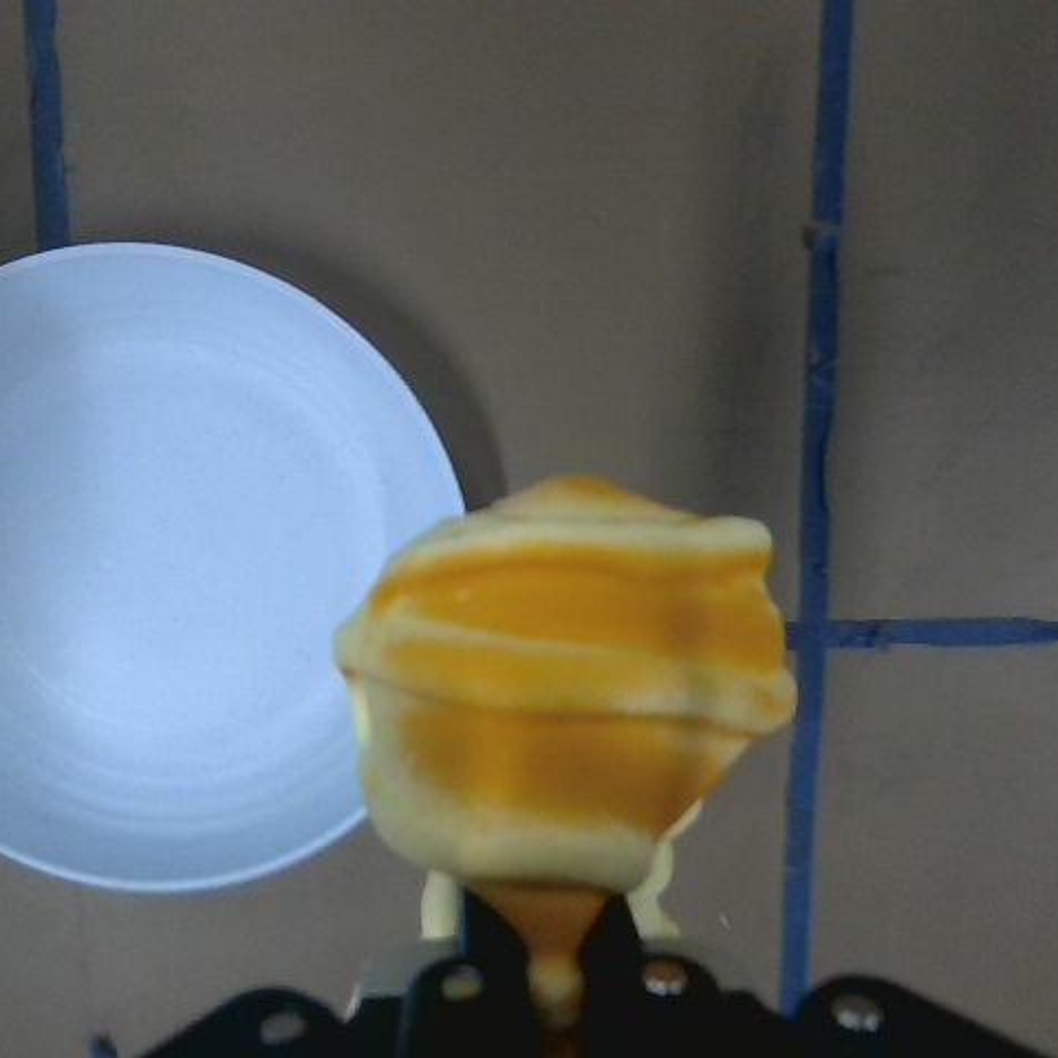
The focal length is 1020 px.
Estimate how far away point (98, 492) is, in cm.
32.3
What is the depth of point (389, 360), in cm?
32.1
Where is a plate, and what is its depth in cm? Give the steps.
Position in the image: (115, 486)
Edges: (20, 861), (215, 256)
Apparent size = √((215 − 20)² + (861 − 256)²) = 636 px
Real size ≈ 19.8 cm
Distance from the camera = focal length × real size ÷ apparent size = 1020 × 19.8 ÷ 636 = 31.8 cm
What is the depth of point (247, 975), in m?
0.355
